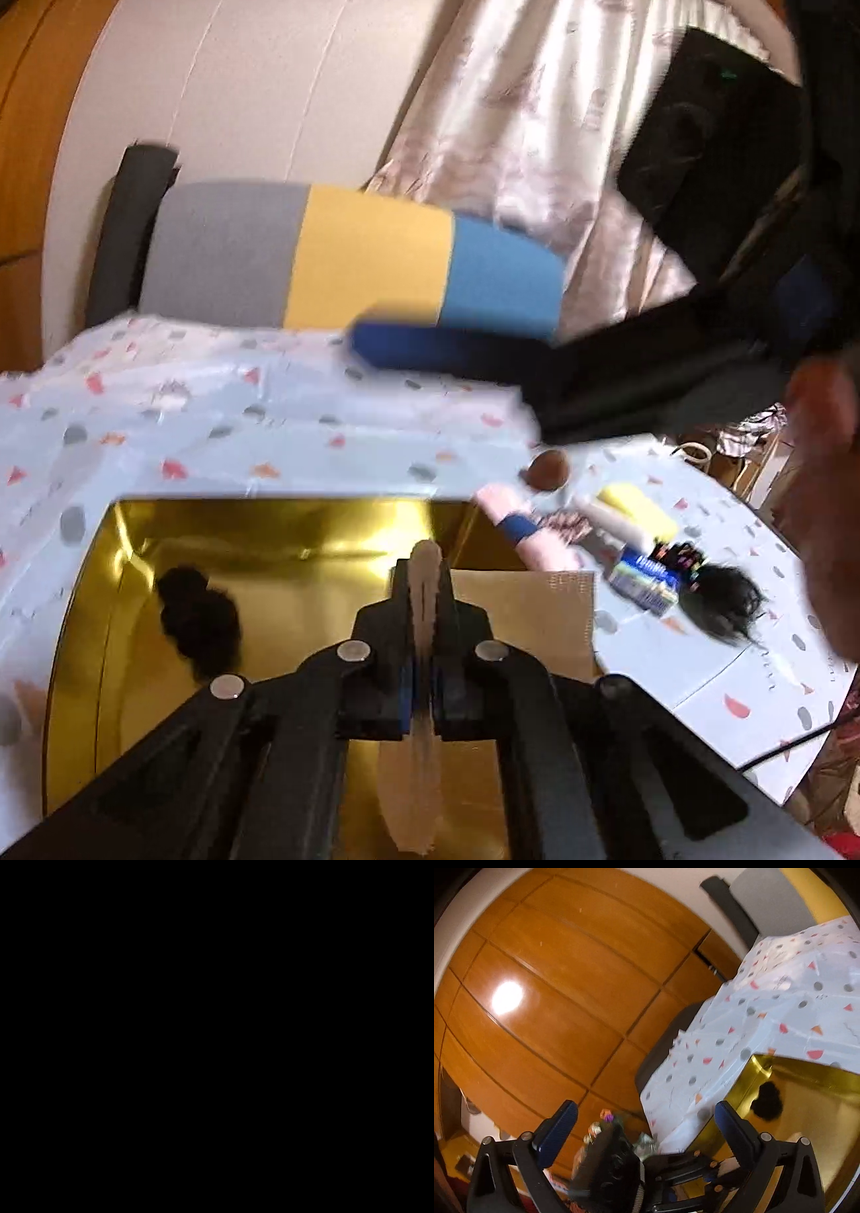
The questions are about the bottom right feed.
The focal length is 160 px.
Distance of the point at column 767, row 957 relative to the point at column 699, row 1082, in centimeters? Number only.
57.0
The point at column 560, row 1093: less than 200 cm from camera?
yes
Give me the range from the camera to the point at column 731, row 964. (Unit: centimeters) Number only.
107.1
i need the depth for the point at column 767, row 957
(Unit: centimeters) Number only.
43.0
Answer this for the image: the point at column 676, row 916 closer to the camera than the point at column 655, row 1111?
no
distance from camera to the point at column 699, row 1082, in centimeters? Number only.
44.4
How far does the camera sit from the point at column 578, row 1056, in centimeters? Number only.
91.4
